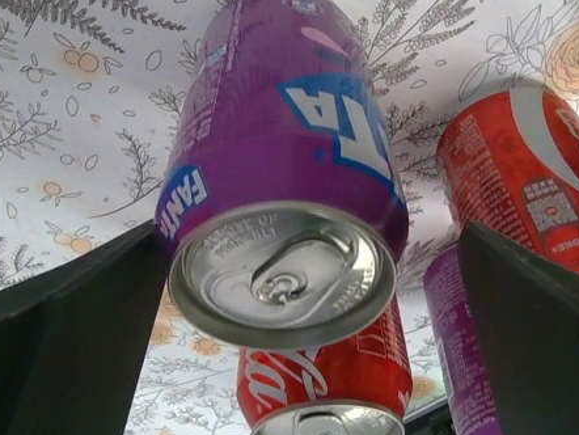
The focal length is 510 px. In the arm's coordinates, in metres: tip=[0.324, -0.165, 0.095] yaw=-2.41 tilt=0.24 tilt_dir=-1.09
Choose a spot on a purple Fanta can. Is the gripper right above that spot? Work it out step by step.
Purple Fanta can: at (283, 169)
Spot straight below the gripper: (312, 226)
Offset right in the image ≈ -0.007 m
Offset up in the image ≈ 0.039 m
Image right, in the arm's axes = (cos(yaw), sin(yaw)) = (cos(-2.41), sin(-2.41)) = (-0.744, -0.668)
Image up, in the arm's axes = (-sin(yaw), cos(yaw)) = (0.668, -0.744)
Move = offset right · image right + offset up · image up = -0.007 · (-0.744, -0.668) + 0.039 · (0.668, -0.744) = (0.031, -0.024) m
Target = tip + move = (0.324, -0.165) + (0.031, -0.024) = (0.355, -0.189) m
Distance to move = √(0.031² + (-0.024)²) = 0.039 m
Lined up (within 0.02 m)? 0.039 ≥ 0.02, so no
